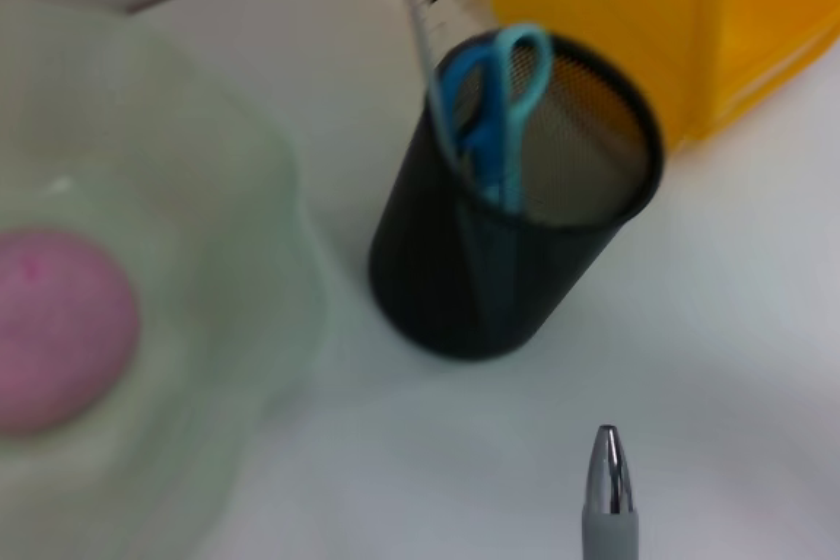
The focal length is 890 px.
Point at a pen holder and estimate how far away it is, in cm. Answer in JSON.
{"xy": [508, 241], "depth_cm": 28.4}
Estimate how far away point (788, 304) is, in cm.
40.3
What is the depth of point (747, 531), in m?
0.341
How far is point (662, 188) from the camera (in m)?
0.423
